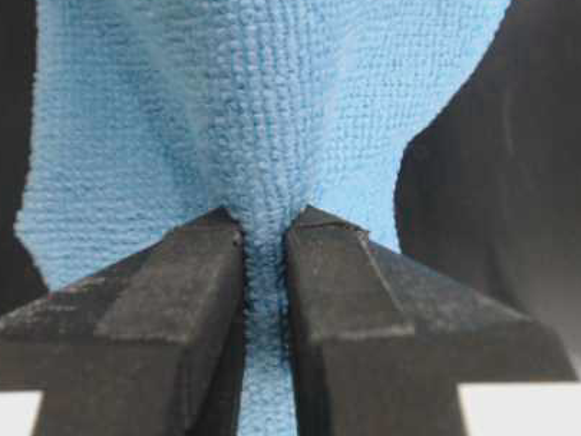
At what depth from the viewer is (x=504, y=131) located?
331 millimetres

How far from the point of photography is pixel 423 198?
337 millimetres

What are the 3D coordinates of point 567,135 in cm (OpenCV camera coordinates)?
(10.0, -3.0, 32.9)

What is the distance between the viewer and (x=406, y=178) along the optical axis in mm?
336

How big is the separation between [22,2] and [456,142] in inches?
6.48

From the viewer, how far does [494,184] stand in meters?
0.335

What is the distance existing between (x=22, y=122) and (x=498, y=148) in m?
0.174

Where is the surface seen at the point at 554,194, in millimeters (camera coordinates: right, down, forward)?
(96, -9, 334)

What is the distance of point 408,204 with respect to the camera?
13.31 inches

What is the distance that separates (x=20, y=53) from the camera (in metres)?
0.327

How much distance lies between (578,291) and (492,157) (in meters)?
0.060

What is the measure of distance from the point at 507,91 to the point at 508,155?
0.023 m

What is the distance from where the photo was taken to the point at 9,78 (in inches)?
12.93

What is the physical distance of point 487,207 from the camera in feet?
1.104

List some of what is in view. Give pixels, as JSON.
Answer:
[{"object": "blue towel", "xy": [257, 55]}]
